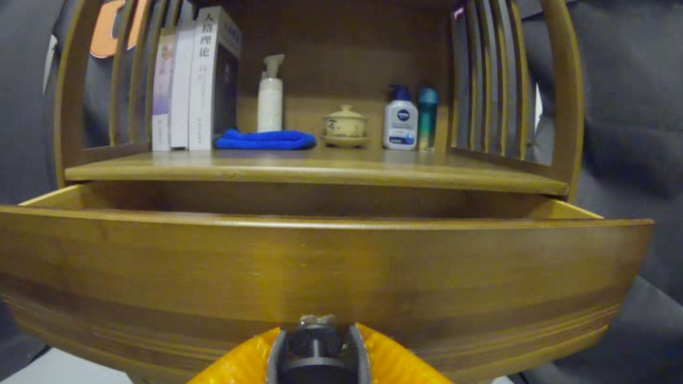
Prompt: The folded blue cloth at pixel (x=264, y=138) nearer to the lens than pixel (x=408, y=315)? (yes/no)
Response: no

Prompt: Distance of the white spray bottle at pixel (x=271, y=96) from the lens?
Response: I'd estimate 510 mm.

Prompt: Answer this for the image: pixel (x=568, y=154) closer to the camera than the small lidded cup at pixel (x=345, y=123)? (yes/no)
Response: yes

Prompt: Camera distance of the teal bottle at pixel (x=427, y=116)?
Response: Somewhere near 563 mm.

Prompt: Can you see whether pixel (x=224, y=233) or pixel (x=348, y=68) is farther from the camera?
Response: My answer is pixel (x=348, y=68).

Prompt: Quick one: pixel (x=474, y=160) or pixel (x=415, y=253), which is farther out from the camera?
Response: The farther one is pixel (x=474, y=160).

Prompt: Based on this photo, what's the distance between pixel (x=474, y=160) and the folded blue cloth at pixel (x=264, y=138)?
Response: About 318 mm.

